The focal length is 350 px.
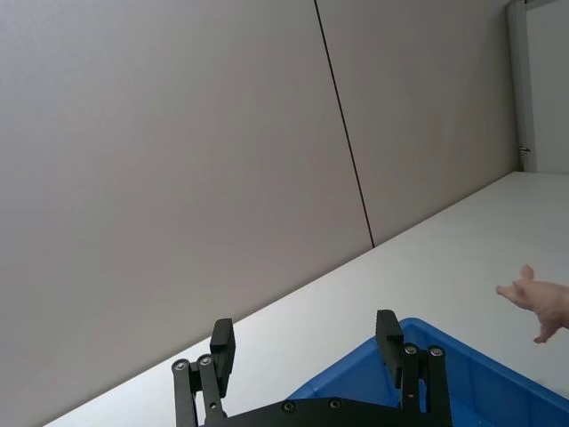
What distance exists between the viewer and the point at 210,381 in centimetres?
14.1

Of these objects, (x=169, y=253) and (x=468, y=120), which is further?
(x=468, y=120)

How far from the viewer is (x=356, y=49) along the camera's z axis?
0.558m

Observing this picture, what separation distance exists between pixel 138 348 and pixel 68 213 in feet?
0.642

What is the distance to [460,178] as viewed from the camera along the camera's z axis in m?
0.708

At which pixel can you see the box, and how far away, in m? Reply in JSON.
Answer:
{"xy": [462, 374], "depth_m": 0.293}

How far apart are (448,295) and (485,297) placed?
44 millimetres

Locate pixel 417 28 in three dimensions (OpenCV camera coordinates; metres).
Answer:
(0.226, -0.310, 0.598)

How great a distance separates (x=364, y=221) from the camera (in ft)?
2.018

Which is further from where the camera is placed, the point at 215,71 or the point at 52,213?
the point at 215,71

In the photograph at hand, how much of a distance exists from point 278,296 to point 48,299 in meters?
0.308

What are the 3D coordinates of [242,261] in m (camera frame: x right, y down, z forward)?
(-0.065, 0.078, 0.516)

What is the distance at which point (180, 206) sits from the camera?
0.467m

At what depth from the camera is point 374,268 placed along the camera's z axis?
0.568 m

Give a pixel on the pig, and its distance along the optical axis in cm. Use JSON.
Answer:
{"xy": [542, 303], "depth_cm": 24.4}

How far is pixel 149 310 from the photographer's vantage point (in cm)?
46.1

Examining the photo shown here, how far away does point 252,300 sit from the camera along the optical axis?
0.534m

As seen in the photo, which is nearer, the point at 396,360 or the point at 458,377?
the point at 396,360

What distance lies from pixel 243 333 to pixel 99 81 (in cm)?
37.4
